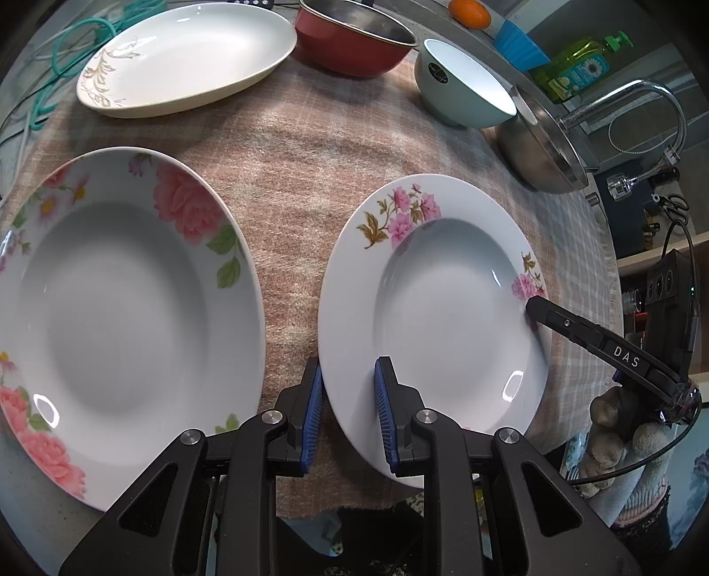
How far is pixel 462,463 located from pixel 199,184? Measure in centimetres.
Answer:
13.6
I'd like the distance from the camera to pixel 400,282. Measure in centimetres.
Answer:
15.4
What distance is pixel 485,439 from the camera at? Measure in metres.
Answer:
0.070
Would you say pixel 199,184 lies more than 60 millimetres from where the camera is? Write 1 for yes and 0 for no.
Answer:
1
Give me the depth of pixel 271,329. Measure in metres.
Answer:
0.134
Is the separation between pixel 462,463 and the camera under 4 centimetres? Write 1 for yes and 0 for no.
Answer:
0
